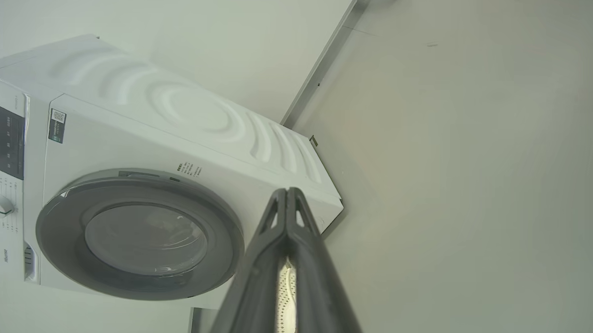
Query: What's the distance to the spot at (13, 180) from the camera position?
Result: 43.4 cm
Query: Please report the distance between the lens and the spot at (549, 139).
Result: 36.6 cm
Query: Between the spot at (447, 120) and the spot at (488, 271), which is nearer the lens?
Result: The spot at (488, 271)
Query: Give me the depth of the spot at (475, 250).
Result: 40.2 cm
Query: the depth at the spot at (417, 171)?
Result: 54.9 cm
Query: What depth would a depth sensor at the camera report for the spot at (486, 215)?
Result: 40.6 cm
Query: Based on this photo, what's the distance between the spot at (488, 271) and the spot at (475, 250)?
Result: 3.4 cm
